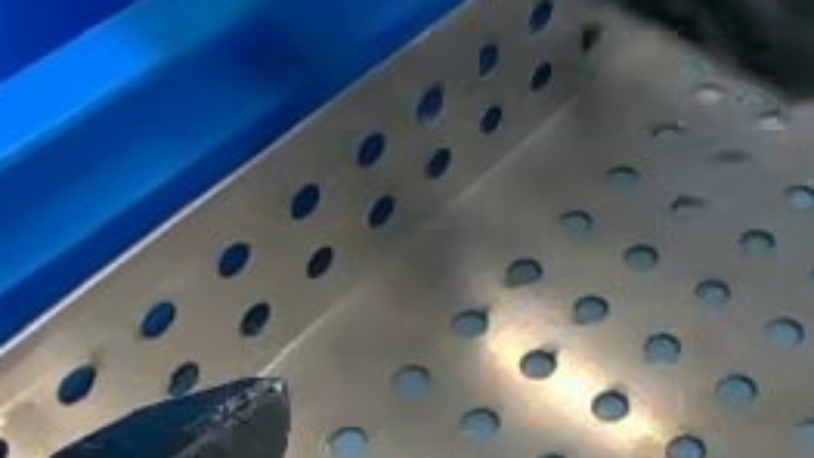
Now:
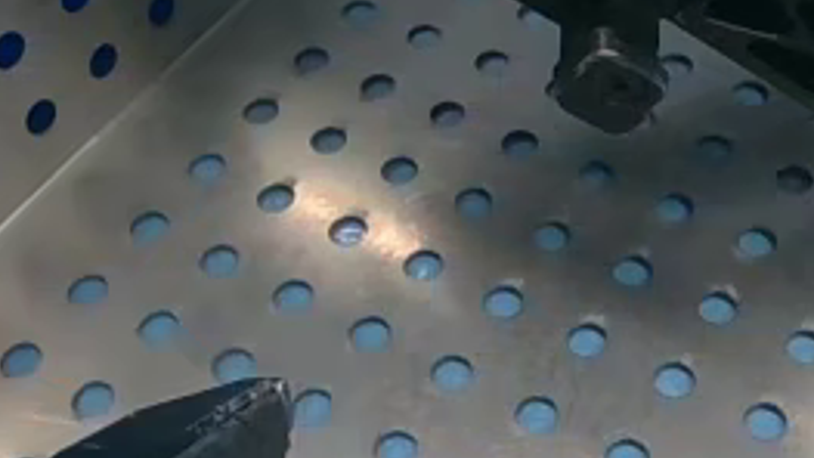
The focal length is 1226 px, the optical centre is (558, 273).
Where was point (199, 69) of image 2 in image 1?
[410, 274]
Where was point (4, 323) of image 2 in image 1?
out of view
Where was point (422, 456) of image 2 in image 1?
out of view
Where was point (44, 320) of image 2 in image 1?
out of view
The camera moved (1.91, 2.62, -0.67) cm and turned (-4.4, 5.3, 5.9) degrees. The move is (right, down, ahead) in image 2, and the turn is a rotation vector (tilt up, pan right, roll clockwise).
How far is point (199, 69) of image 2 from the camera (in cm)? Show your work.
Match in image 1: (410, 274)
Lens distortion: small
Corrected for the turn = (410, 274) rotated by (4.4, -5.3, -5.9) degrees = (289, 200)
Shift in y = 200 - 69 = 131 px
Pixels from centre = 200 - 273 = -73 px
Depth = (focal length * move down - pixels from centre * move ahead) / shift = (1226 * 2.62 - (-73) * (-0.67)) / 131 = (3212.12 - 48.91) / 131 = 3163.21 / 131 = 24.1 cm
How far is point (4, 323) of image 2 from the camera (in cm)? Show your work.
Match in image 1: out of view, so can't triangulate
Depth: about 20.5 cm
